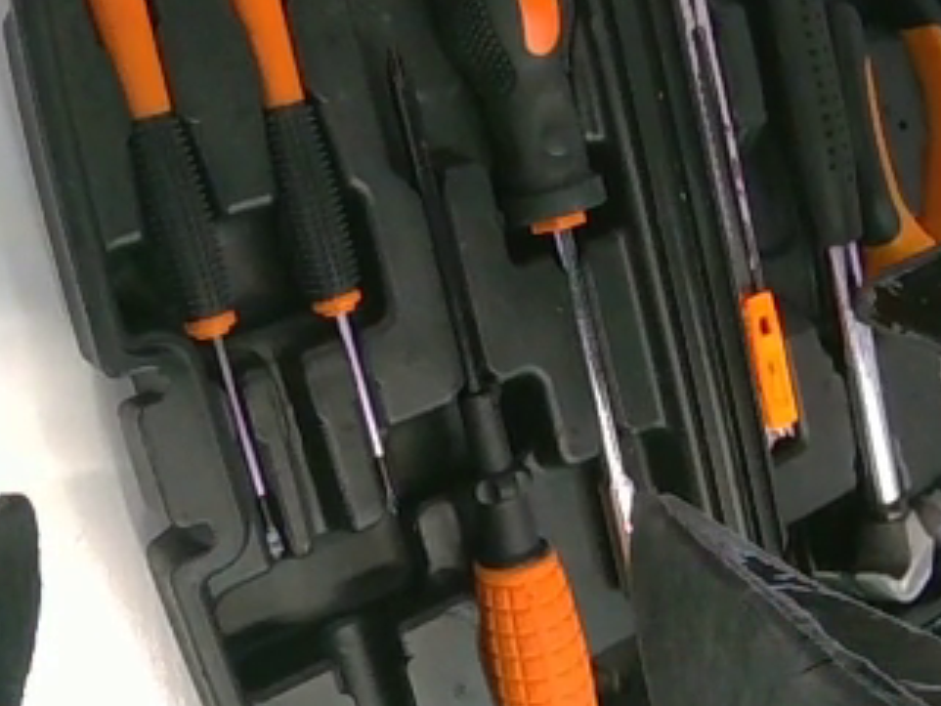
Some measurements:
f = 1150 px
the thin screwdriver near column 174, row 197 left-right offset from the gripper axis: Left: 0.032 m
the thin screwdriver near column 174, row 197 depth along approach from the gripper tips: 0.095 m
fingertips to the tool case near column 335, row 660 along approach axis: 0.037 m
